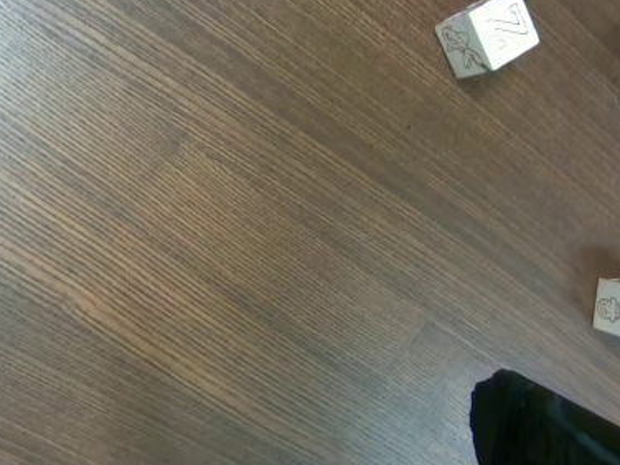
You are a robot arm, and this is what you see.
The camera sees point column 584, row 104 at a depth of 32.4cm.
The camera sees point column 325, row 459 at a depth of 29.4cm.
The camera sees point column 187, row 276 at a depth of 25.5cm.
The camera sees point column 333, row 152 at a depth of 27.5cm.
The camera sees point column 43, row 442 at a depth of 24.0cm.
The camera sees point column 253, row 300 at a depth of 26.9cm.
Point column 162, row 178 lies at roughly 24.6cm from the camera.
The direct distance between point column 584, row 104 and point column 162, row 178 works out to 24.1cm.
